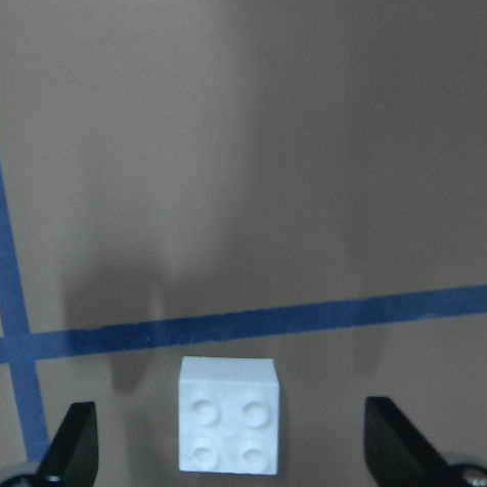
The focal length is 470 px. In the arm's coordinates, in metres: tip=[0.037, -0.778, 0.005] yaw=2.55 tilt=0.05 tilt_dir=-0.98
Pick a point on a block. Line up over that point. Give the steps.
Block: pixel (229, 431)
Going straight down, the gripper lands at: (227, 413)
Error right in the picture ~ 0.000 m
Error up in the picture ~ -0.002 m
Picture right, in the arm's axes = (cos(yaw), sin(yaw)) = (cos(2.55), sin(2.55)) = (-0.830, 0.558)
Picture up, in the arm's axes = (-sin(yaw), cos(yaw)) = (-0.558, -0.830)
Move = error right * picture right + error up * picture up = 0.000 * (-0.830, 0.558) + (-0.002) * (-0.558, -0.830) = (0.001, 0.002) m
New position = tip + move = (0.037, -0.778) + (0.001, 0.002) = (0.038, -0.776) m
Length of the move = sqrt(0.001**2 + 0.002**2) = 0.002 m
Lined up before the move (within 0.02 m)? 0.002 < 0.02, so yes
